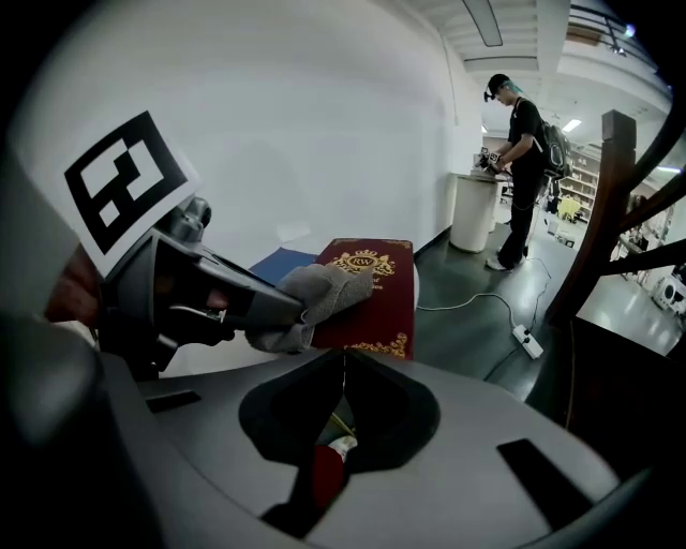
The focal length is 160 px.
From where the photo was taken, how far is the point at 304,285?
0.159 meters

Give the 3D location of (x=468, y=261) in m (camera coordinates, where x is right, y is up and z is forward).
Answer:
(1.166, 0.079, 1.295)

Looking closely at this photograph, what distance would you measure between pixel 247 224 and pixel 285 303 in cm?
51.6

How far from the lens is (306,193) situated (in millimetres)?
612

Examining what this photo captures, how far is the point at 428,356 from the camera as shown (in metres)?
0.734

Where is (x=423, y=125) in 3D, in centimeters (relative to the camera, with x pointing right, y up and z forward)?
(59.8, 107.3, 90.2)

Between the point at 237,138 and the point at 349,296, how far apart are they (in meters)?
0.613

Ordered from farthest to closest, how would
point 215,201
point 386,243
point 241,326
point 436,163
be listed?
1. point 436,163
2. point 215,201
3. point 386,243
4. point 241,326

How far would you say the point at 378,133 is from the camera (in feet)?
2.330

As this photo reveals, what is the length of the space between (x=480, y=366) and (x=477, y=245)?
121.8 centimetres

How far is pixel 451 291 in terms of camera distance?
1052mm

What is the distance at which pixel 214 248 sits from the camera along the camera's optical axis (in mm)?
467

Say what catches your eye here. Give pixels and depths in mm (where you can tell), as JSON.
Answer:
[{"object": "person", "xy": [525, 151]}, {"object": "cloth", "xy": [316, 295], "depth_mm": 162}]

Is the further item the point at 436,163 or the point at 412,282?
the point at 436,163

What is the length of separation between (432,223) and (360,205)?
3.233 feet

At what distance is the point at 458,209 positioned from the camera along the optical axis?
1.356 meters

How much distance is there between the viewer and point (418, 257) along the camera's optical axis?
1.442m

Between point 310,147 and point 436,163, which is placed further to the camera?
point 436,163
